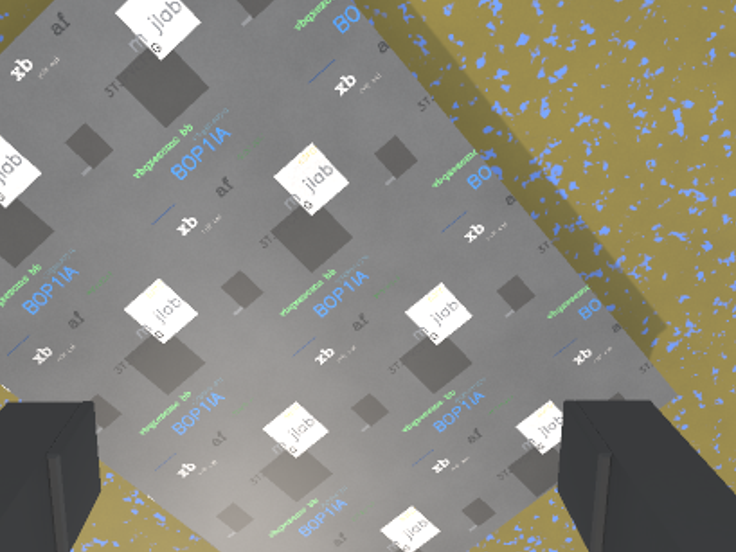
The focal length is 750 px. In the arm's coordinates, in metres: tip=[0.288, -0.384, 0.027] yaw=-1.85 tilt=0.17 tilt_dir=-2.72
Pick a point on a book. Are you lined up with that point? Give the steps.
Book: pixel (249, 261)
Where the gripper would land: (290, 231)
Error right in the picture ≈ -0.013 m
Error up in the picture ≈ -0.009 m
Picture right, in the arm's axes = (cos(yaw), sin(yaw)) = (cos(-1.85), sin(-1.85)) = (-0.276, -0.961)
Picture up, in the arm's axes = (-sin(yaw), cos(yaw)) = (0.961, -0.276)
Move = error right · picture right + error up · picture up = -0.013 · (-0.276, -0.961) + (-0.009) · (0.961, -0.276) = (-0.005, 0.015) m
Target = tip + move = (0.288, -0.384) + (-0.005, 0.015) = (0.283, -0.369) m
Distance to move = √((-0.005)² + 0.015²) = 0.016 m
Lined up (within 0.02 m)? 0.016 < 0.02, so yes
